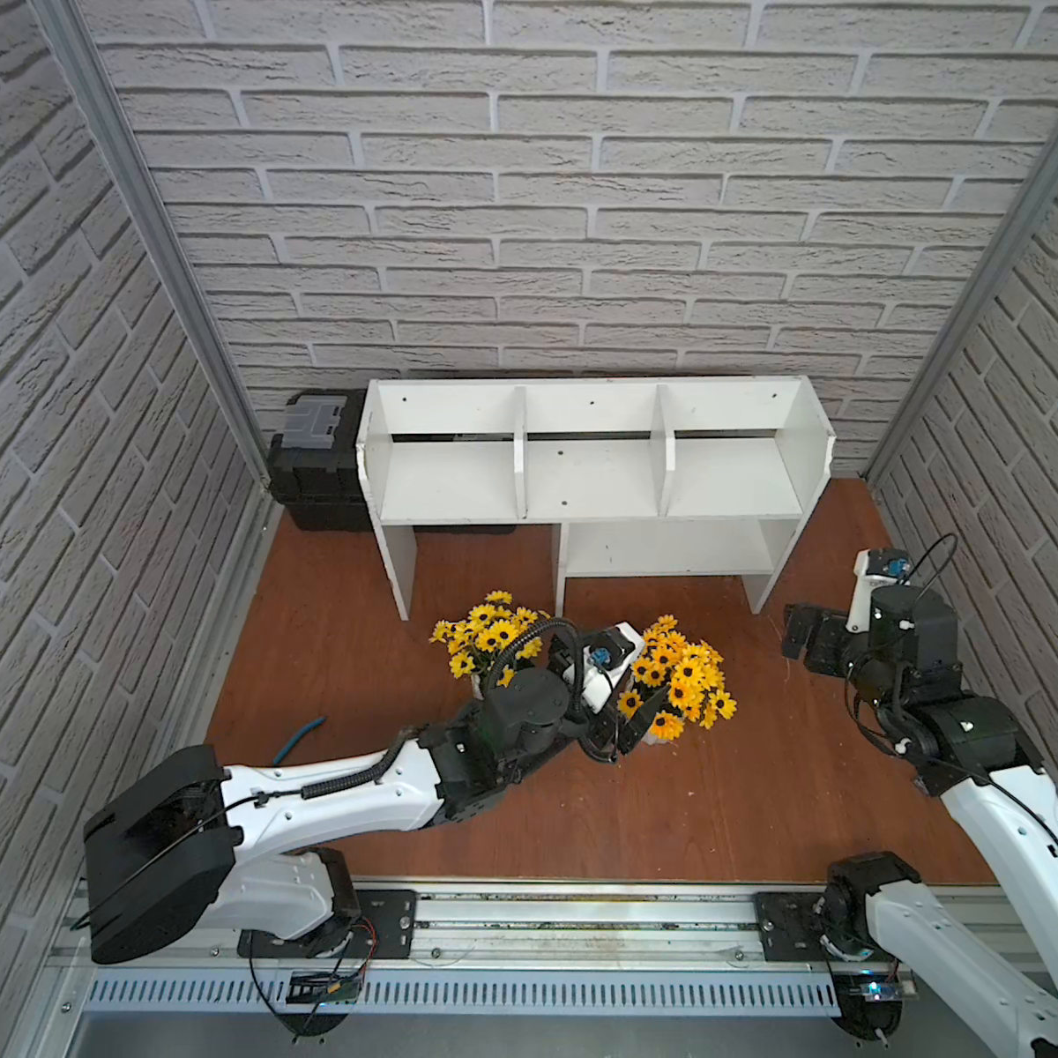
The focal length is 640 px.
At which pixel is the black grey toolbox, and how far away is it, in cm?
(313, 465), 102.6 cm
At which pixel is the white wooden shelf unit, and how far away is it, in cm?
(640, 473), 89.4 cm
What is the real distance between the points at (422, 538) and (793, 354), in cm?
70.7
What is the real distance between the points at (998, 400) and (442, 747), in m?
0.931
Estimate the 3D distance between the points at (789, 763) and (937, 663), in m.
0.399
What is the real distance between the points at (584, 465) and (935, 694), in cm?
50.3
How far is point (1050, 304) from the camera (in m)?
0.847
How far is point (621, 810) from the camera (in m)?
0.847
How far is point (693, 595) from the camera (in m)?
1.061
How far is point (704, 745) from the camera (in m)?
0.903
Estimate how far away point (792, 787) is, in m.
0.868
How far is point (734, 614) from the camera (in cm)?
103.9
